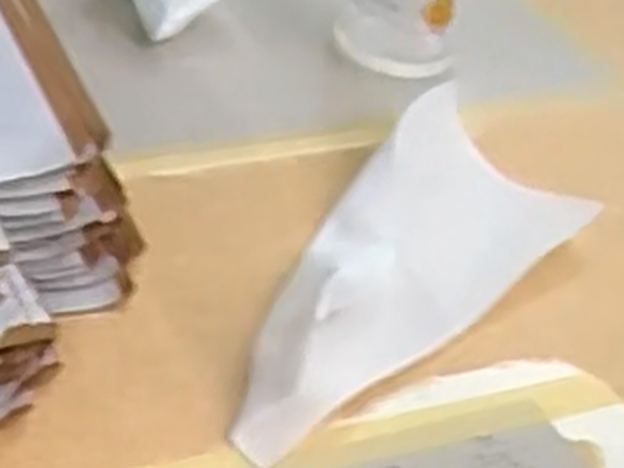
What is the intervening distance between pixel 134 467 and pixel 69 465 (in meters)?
0.023

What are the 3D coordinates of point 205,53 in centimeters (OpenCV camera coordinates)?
(-5.6, -9.5, 62.2)

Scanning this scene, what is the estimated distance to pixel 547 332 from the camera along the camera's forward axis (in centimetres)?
50.0

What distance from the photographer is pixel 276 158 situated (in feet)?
1.834

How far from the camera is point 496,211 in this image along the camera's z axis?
1.779ft

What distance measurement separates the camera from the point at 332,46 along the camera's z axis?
26.65 inches

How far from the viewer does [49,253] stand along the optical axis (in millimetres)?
446

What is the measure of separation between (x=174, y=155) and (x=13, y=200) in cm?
13.2

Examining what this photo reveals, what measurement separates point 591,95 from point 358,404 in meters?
0.258

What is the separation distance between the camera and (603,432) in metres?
0.470

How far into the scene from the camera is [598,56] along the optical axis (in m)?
0.652

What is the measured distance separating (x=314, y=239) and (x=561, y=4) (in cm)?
24.5

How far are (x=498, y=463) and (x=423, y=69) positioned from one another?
0.821 feet

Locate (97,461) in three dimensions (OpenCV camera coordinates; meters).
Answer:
(-0.075, 0.080, 0.407)

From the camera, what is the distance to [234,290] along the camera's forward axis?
48.3 cm

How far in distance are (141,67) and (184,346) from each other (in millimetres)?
209

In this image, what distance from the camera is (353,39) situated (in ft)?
2.138

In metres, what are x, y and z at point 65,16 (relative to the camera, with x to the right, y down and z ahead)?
(-0.131, -0.116, 0.619)
